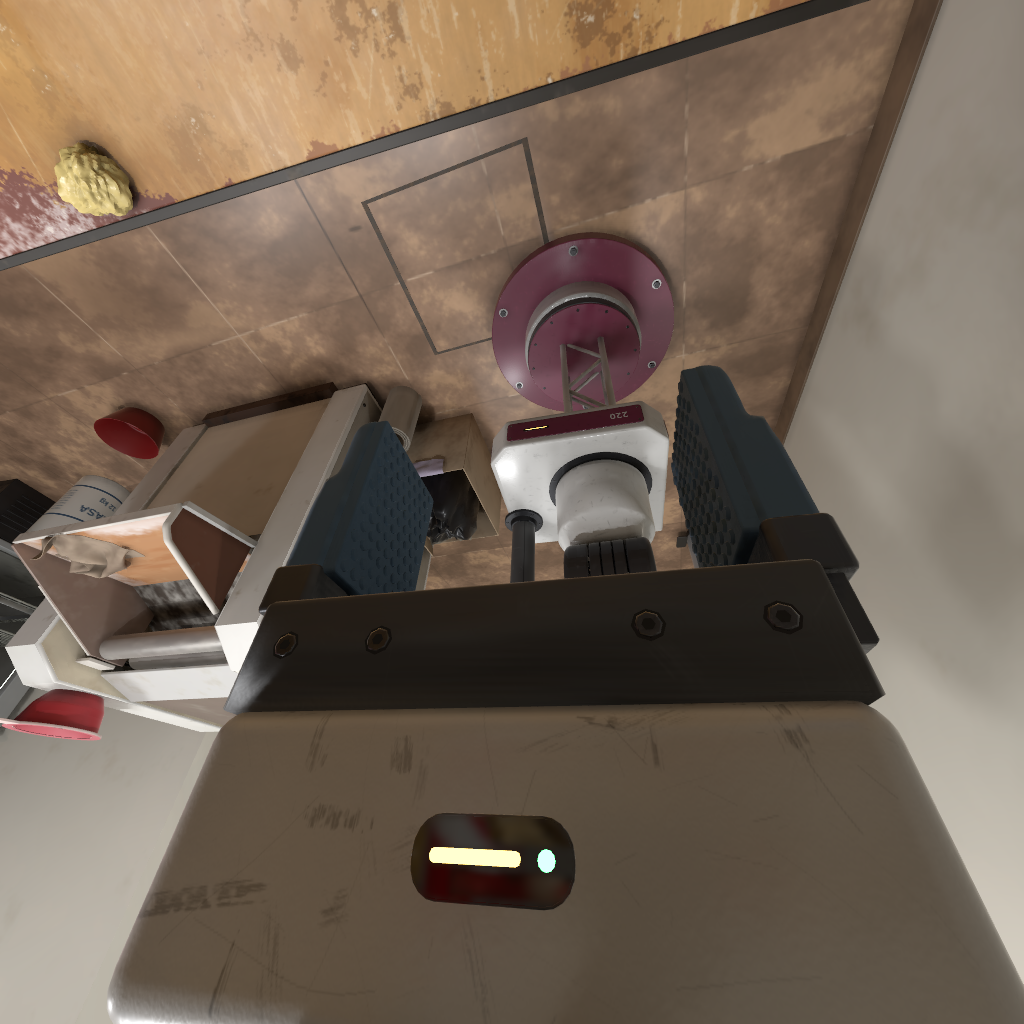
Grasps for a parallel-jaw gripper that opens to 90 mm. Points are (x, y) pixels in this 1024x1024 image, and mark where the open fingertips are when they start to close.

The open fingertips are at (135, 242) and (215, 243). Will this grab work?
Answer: No

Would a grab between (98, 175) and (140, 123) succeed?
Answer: No

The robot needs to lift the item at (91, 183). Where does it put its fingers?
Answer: [[56, 129], [136, 225]]

